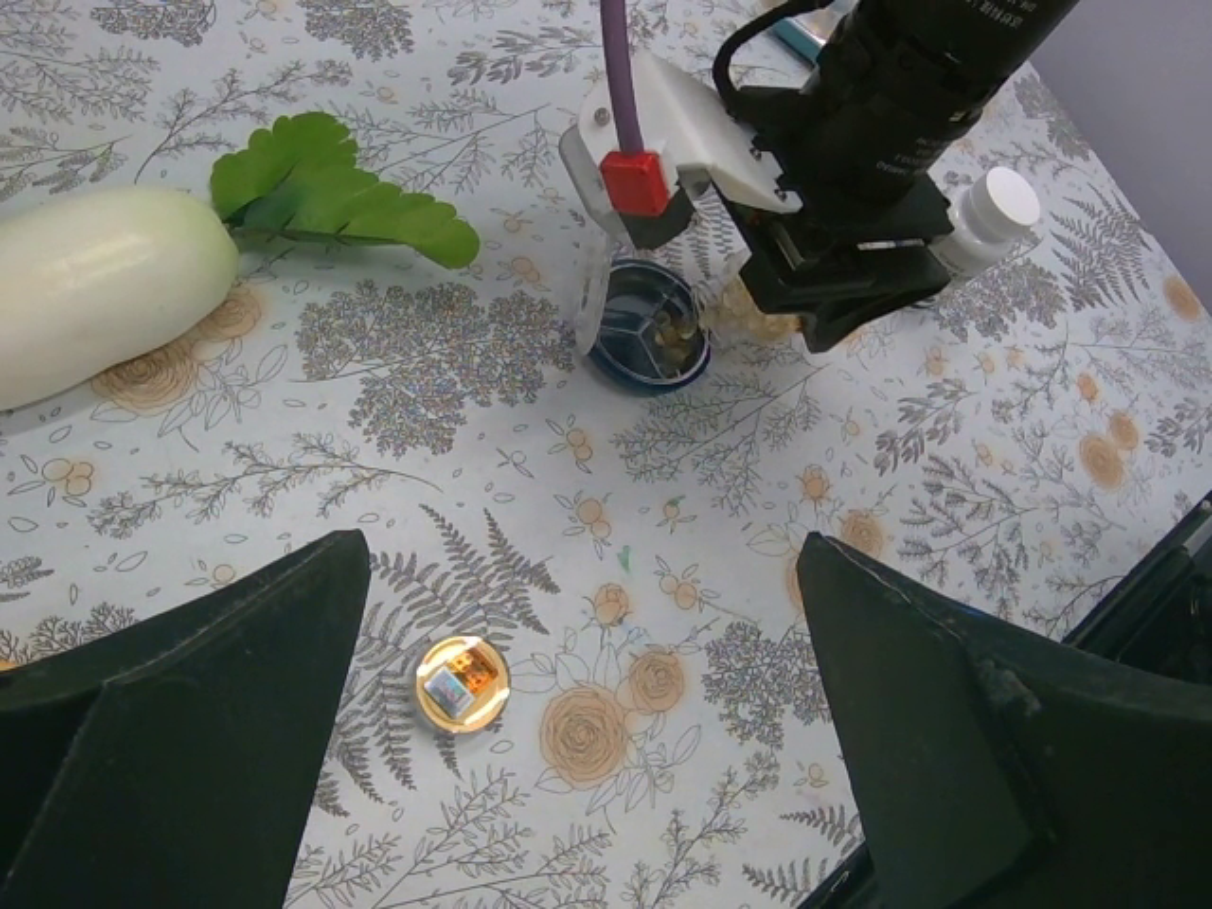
[request] What's the grasp width for the small orange round dish located at (461,673)?
[reply] 3.6 centimetres
[request] Which one's further back, the white-capped bottle or the small orange round dish located at (461,673)?
[reply] the white-capped bottle
